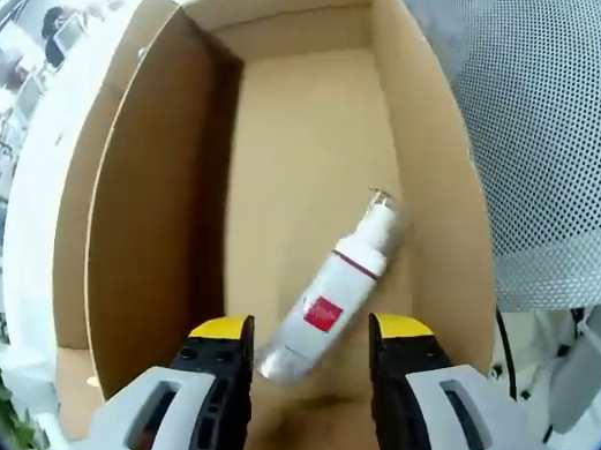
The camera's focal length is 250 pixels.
Operator: Which is closer: the point at (442, 287), the point at (332, 192)?
Robot: The point at (442, 287), it seems.
Operator: In this picture, how far from the camera is the point at (307, 188) in centimeters? No need to be exact.
Robot: I'd estimate 16 centimeters.
Operator: distance camera the point at (142, 247)
[centimeters] No need to be exact.
Robot: 11 centimeters from the camera.
Operator: How far does the point at (456, 150) lie from the point of view of this shot in centimeters? No need to be exact.
Robot: It's about 7 centimeters away.
